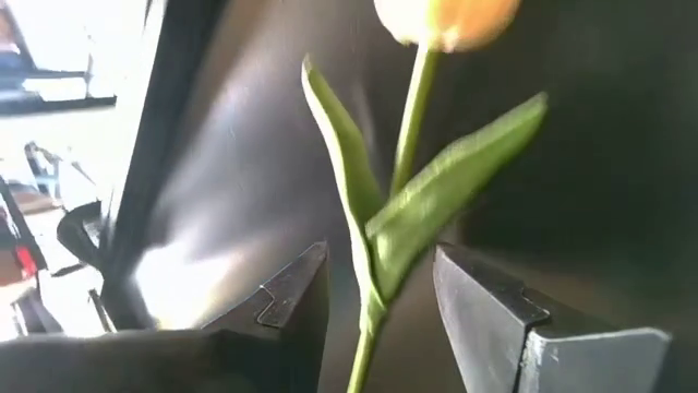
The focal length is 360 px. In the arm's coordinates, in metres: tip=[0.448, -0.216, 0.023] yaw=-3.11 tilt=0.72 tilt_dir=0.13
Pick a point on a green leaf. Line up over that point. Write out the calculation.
Green leaf: pixel (406, 225)
Going straight down, the gripper lands at: (398, 251)
Gap right in the picture ≈ 0.002 m
Gap up in the picture ≈ 0.010 m
Picture right, in the arm's axes = (cos(yaw), sin(yaw)) = (cos(-3.11), sin(-3.11)) = (-1.000, -0.032)
Picture up, in the arm's axes = (-sin(yaw), cos(yaw)) = (0.032, -1.000)
Move = gap right × picture right + gap up × picture up = 0.002 × (-1.000, -0.032) + 0.010 × (0.032, -1.000) = (-0.002, -0.010) m
Target = tip + move = (0.448, -0.216) + (-0.002, -0.010) = (0.446, -0.226) m
Length of the move = √((-0.002)² + (-0.010)²) = 0.010 m
Lined up before the move (within 0.02 m)? 0.010 < 0.02, so yes
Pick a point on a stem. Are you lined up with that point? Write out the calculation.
Stem: pixel (425, 61)
Going straight down, the gripper lands at: (398, 251)
Gap right in the picture ≈ -0.001 m
Gap up in the picture ≈ 0.056 m
Picture right, in the arm's axes = (cos(yaw), sin(yaw)) = (cos(-3.11), sin(-3.11)) = (-1.000, -0.032)
Picture up, in the arm's axes = (-sin(yaw), cos(yaw)) = (0.032, -1.000)
Move = gap right × picture right + gap up × picture up = -0.001 × (-1.000, -0.032) + 0.056 × (0.032, -1.000) = (0.003, -0.056) m
Target = tip + move = (0.448, -0.216) + (0.003, -0.056) = (0.451, -0.272) m
Length of the move = √(0.003² + (-0.056)²) = 0.056 m
Lined up (within 0.02 m)? 0.056 ≥ 0.02, so no
